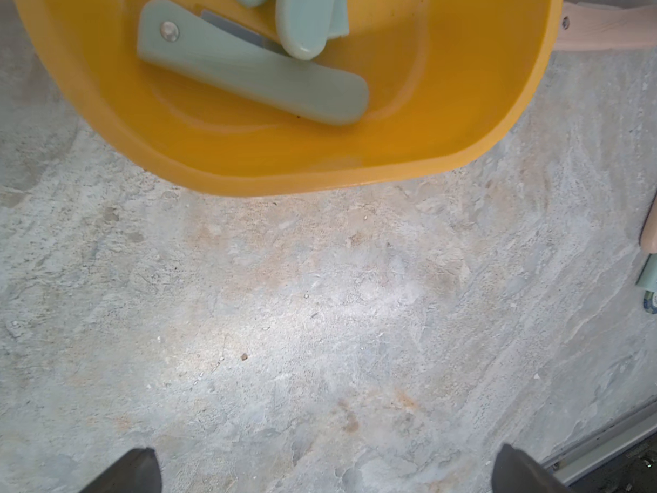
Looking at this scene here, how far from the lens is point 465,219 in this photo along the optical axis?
0.23 metres

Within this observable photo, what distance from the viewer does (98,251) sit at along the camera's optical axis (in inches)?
6.23

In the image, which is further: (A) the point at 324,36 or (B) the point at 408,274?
(B) the point at 408,274

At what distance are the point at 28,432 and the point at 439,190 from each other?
239 mm

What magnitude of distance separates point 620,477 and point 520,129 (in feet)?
1.30

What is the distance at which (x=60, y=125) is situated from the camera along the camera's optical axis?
0.465 ft

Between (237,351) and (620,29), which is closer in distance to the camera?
(237,351)

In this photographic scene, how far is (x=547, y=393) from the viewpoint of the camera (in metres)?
0.31

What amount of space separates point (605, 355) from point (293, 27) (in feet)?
1.21

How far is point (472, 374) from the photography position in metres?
0.27

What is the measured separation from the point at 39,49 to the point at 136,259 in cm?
9.6

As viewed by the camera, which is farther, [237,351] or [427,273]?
[427,273]

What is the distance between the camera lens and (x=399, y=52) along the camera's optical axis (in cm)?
17.9

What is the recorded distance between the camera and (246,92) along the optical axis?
0.15 m

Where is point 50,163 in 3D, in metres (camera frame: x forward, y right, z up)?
(0.144, -0.109, 0.031)

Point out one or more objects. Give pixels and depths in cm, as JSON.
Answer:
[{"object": "yellow plastic tub", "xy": [524, 84], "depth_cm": 13.5}]

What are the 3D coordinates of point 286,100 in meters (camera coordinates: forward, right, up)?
(0.160, -0.019, 0.059)

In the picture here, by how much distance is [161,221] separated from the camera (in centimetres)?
16.4
